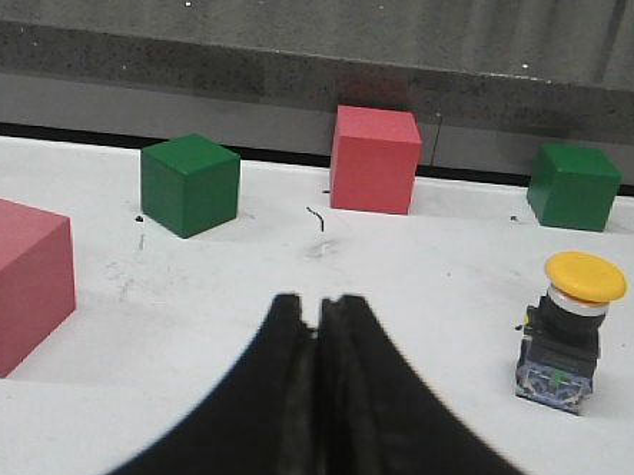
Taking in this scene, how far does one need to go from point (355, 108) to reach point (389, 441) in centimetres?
48.1

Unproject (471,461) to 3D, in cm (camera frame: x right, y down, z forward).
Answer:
(1.6, 2.2, 7.3)

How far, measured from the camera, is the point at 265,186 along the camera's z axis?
543mm

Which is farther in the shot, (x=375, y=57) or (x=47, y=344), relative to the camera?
(x=375, y=57)

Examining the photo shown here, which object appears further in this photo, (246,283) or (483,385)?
(246,283)

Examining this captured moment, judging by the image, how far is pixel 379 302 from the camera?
430mm

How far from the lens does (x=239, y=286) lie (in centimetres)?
42.9

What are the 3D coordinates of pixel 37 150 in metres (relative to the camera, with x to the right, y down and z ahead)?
(-0.219, -0.068, 0.555)

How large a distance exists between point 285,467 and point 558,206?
49.2 centimetres

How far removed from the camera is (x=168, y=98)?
0.558 metres

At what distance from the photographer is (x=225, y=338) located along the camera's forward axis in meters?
0.389

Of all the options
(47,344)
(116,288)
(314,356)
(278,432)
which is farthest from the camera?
(116,288)

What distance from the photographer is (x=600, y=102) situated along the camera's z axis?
1.795 ft

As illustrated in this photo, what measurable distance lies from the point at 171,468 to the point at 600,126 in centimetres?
55.8

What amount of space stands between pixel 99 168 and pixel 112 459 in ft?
0.926

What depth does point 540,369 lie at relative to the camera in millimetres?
358

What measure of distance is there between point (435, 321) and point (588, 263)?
10.2 centimetres

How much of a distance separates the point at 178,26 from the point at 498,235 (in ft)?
0.987

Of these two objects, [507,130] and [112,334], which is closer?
[112,334]

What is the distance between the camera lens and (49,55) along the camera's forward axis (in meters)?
0.539

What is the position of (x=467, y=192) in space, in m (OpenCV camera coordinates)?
(0.123, -0.037, 0.571)

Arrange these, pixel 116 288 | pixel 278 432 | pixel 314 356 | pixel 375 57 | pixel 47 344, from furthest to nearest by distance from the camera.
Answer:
pixel 375 57 > pixel 116 288 > pixel 47 344 > pixel 314 356 > pixel 278 432

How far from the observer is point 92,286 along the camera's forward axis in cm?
41.4
